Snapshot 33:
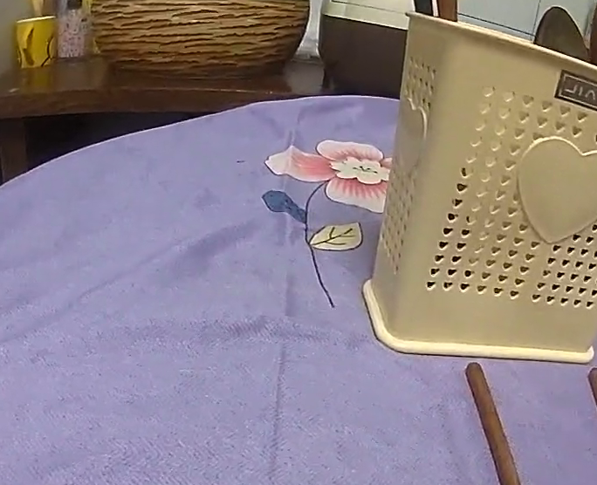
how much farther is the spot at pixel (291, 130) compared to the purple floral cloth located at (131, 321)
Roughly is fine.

Around 287 mm deeper.

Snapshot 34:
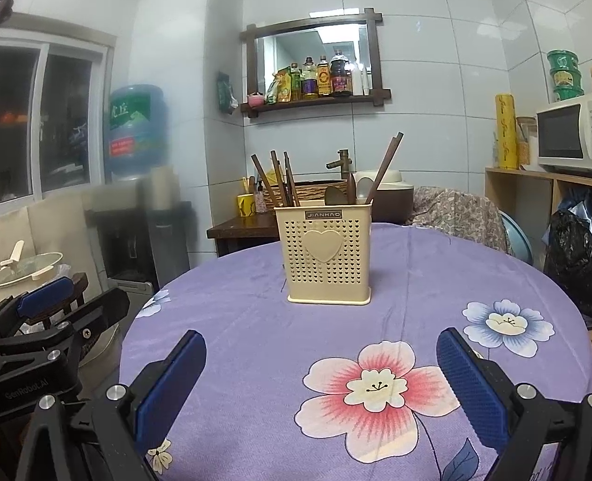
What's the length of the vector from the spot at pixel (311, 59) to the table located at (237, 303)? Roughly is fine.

approx 1280 mm

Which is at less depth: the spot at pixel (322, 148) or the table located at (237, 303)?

the table located at (237, 303)

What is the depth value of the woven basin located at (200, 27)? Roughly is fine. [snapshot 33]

Around 745 mm.

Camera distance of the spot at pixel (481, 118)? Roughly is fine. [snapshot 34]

The depth is 1138 mm.

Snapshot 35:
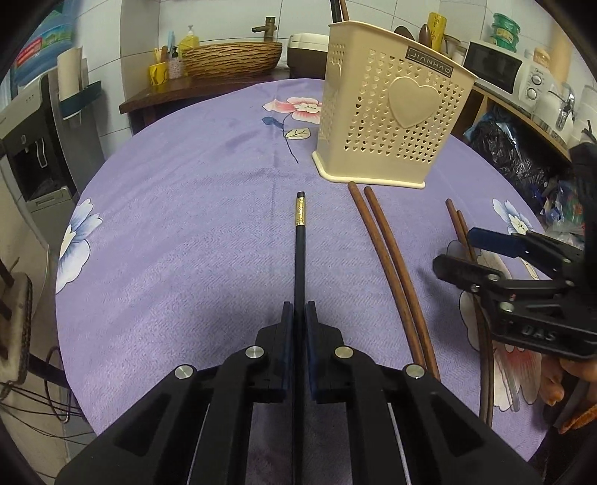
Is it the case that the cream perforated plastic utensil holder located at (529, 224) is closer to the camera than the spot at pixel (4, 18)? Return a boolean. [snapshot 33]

True

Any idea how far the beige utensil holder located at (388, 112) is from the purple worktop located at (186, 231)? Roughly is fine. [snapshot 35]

I get 188 mm.

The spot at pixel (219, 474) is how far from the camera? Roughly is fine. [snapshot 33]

Roughly 173 mm.

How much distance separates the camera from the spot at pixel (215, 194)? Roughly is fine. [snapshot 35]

About 182 mm from the camera.

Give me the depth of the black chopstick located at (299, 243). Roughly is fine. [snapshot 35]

158 mm, roughly.

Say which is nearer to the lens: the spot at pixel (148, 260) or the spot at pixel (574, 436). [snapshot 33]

The spot at pixel (574, 436), by the look of it.

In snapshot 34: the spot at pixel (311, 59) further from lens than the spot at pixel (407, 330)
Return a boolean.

True

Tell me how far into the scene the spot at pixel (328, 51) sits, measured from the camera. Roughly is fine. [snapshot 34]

About 1261 mm.

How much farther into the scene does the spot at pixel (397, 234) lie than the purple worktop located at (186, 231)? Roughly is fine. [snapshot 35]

Depth difference is 25 mm.

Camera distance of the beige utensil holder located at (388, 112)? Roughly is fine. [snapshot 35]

The depth is 157 mm.

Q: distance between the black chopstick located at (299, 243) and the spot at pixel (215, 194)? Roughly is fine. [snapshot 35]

Around 87 mm, point to point.

